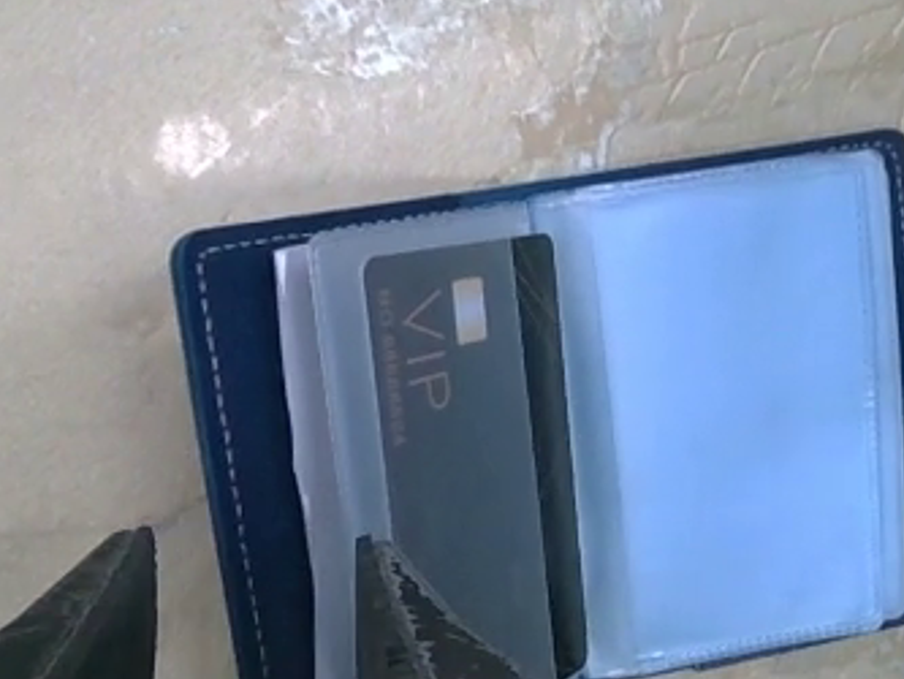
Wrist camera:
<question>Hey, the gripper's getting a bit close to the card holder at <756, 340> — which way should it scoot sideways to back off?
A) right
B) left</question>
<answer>B</answer>
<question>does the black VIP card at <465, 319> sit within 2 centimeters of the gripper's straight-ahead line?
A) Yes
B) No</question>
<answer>B</answer>
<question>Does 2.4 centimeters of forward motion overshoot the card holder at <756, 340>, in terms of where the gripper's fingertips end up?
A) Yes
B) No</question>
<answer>B</answer>
